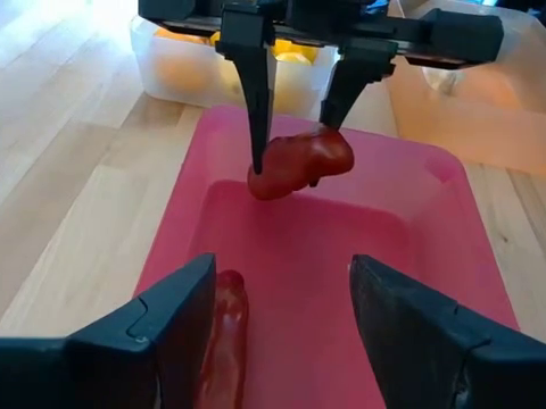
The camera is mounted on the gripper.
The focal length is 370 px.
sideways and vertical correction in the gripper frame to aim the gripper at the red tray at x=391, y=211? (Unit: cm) Right 11.4 cm; down 5.2 cm
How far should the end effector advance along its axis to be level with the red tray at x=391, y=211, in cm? 19.2 cm
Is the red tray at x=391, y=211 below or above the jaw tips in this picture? Above
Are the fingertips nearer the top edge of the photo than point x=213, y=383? Yes
